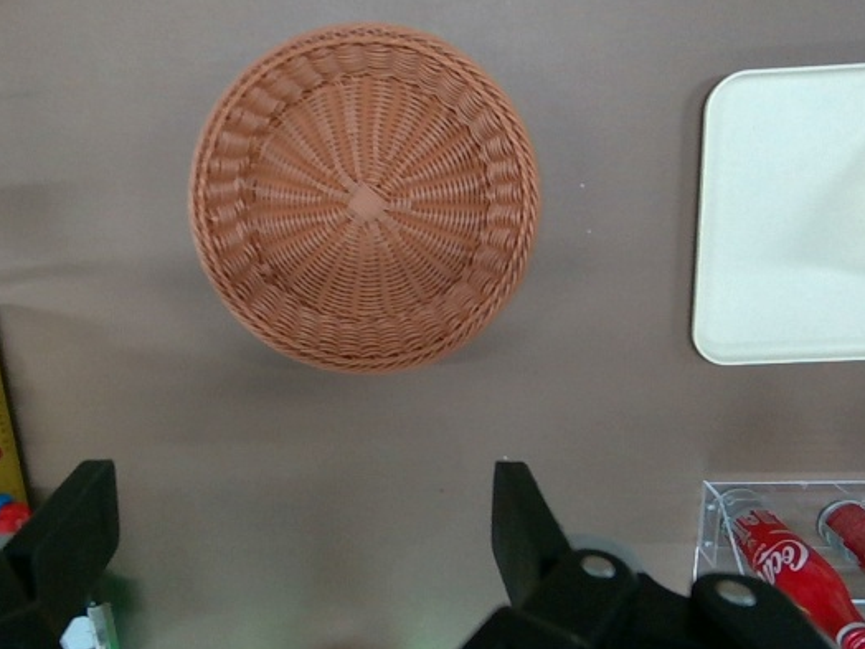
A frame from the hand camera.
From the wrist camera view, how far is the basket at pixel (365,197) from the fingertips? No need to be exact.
About 42 centimetres.
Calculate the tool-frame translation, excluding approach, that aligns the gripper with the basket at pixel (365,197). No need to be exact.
Right: 2 centimetres, up: 4 centimetres.
